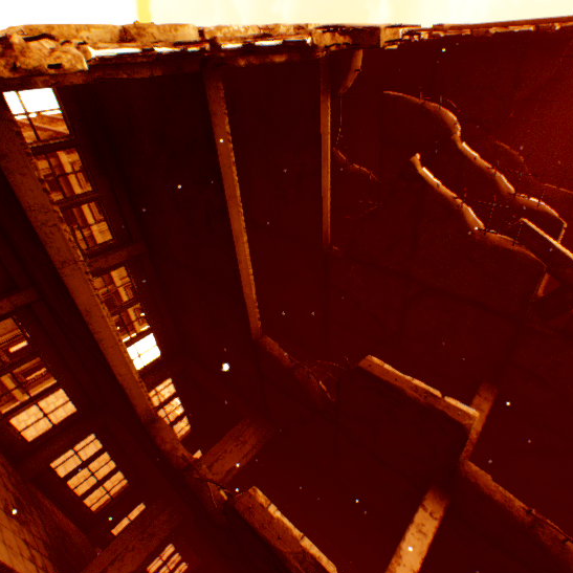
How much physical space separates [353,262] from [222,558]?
9039 millimetres

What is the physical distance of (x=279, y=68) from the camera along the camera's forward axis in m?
7.74

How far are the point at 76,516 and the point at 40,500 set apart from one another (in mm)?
3292

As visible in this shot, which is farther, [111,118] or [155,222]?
[155,222]

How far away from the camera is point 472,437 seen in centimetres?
694

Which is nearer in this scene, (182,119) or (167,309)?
(182,119)

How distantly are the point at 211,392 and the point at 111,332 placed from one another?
8519mm

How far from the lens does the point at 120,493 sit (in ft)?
46.0

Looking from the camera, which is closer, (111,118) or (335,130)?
(111,118)

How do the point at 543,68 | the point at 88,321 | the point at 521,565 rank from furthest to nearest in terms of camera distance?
the point at 543,68
the point at 521,565
the point at 88,321

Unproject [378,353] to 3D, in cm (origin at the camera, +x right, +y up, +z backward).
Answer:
(285, -204, -1023)

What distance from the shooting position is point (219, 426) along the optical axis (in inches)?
602

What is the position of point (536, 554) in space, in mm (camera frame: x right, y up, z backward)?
(3996, -4262, -5311)

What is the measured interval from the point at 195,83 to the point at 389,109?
5.62 metres

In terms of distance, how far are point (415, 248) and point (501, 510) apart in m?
5.02

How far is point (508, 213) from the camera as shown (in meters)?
7.99

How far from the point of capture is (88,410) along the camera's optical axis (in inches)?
452

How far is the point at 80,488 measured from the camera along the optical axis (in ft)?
146

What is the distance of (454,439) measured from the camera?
543cm

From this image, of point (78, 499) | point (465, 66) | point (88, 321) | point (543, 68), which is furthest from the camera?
point (78, 499)

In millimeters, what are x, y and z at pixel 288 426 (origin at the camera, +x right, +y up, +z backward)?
(84, -4081, -9918)

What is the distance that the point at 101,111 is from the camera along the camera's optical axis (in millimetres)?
8345

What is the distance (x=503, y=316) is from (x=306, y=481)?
26.1ft
